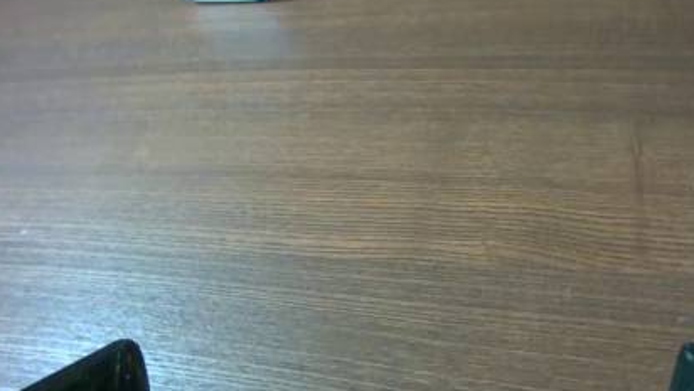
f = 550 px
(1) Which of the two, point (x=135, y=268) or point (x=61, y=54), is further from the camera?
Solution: Point (x=61, y=54) is further away.
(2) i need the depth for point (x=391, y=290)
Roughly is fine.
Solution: Approximately 26 cm.
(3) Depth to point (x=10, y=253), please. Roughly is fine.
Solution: Close to 34 cm.
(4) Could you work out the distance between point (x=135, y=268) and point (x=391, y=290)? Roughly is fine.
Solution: Around 14 cm, point to point.
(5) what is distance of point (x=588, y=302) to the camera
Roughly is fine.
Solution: That's 24 cm.
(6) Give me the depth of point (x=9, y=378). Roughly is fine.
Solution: 28 cm from the camera.
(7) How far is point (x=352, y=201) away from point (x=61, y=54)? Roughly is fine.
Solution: Somewhere around 32 cm.
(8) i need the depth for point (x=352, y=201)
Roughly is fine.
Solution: The depth is 30 cm.
